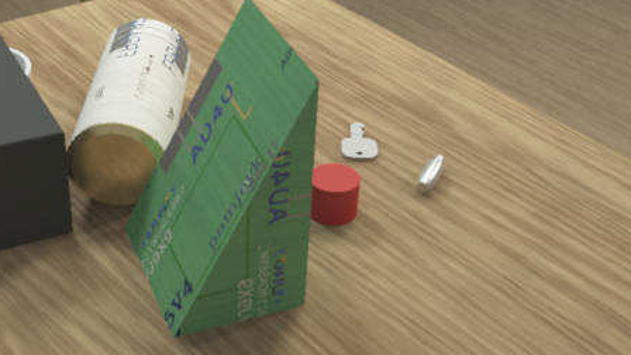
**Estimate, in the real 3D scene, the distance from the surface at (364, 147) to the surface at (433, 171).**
about 5.2 cm

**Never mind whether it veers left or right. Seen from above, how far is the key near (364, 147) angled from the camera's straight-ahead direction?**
about 2°

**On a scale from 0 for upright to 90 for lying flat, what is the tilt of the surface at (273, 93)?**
about 28°

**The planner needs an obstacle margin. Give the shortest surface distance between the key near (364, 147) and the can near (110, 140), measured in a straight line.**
about 9.8 cm

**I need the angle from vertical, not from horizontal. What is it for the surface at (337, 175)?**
about 90°

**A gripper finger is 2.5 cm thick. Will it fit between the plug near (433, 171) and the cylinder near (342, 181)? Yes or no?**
yes

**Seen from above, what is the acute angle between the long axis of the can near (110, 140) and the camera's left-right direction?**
about 90°

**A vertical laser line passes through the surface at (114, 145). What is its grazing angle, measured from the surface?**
about 0°

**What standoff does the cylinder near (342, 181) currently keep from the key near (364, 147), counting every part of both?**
about 3.9 cm

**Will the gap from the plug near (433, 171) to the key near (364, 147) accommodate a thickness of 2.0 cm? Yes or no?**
yes

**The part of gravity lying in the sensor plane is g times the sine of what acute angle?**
about 56°

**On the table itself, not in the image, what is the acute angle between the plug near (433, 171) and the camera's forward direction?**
about 21°

